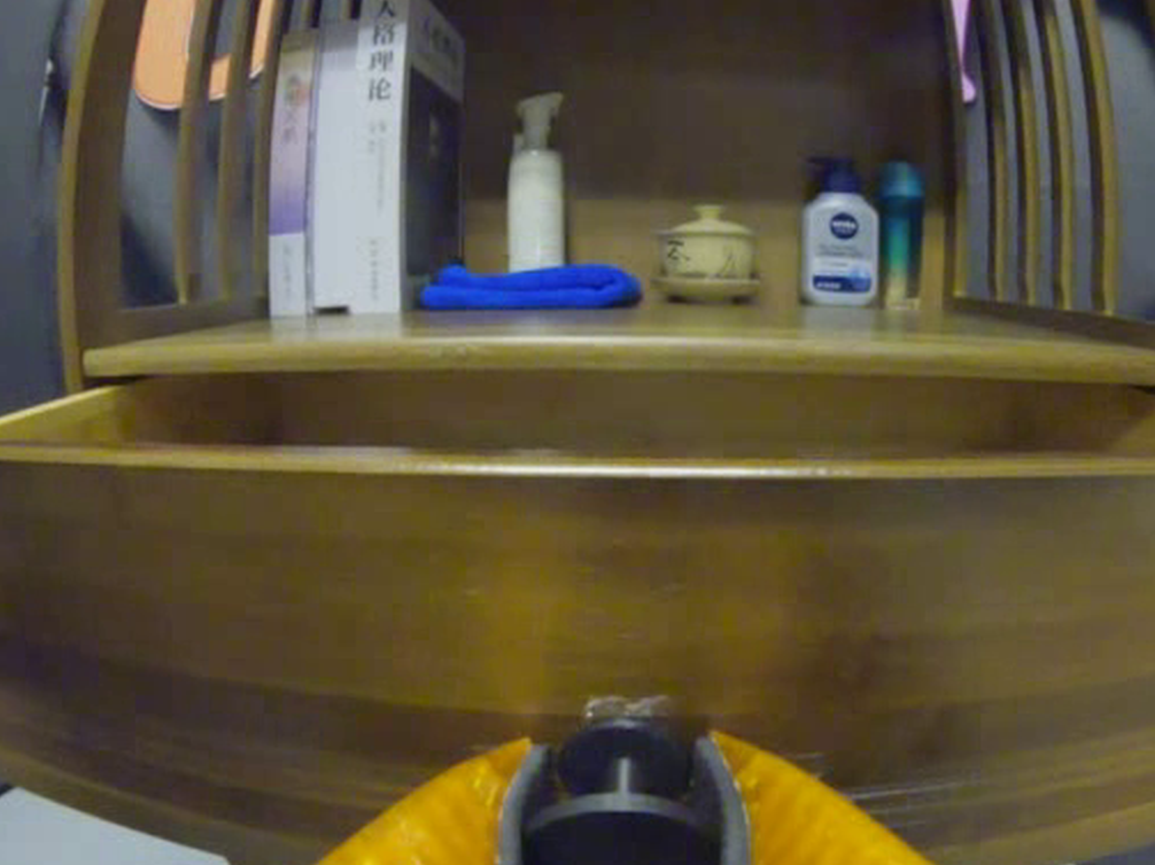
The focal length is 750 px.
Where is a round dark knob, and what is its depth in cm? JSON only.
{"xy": [616, 827], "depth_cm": 10.6}
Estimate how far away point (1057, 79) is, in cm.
35.7
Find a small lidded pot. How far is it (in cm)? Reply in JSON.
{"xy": [708, 253], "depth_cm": 52.8}
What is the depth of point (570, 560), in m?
0.142
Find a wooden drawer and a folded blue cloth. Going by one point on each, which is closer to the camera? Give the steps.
Wooden drawer: at (637, 602), depth ≈ 14.4 cm
Folded blue cloth: at (531, 287), depth ≈ 47.4 cm
Depths: 14.4 < 47.4
Answer: wooden drawer
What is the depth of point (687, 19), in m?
0.541
